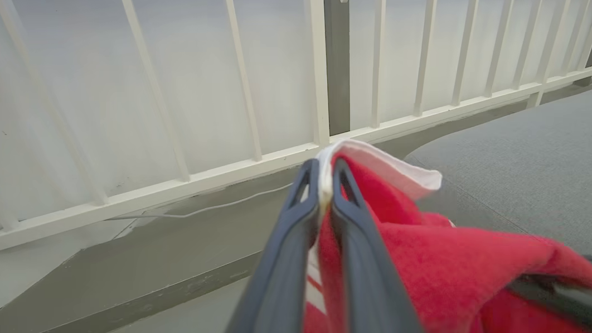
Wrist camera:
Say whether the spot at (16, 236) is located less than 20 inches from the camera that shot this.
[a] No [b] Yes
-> [a]
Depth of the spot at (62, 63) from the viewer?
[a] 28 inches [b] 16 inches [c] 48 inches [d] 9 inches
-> [a]
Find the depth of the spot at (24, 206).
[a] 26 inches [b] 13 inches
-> [a]
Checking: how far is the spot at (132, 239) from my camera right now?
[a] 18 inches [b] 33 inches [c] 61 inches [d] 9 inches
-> [b]
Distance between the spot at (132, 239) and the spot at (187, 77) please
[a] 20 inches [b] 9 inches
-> [a]
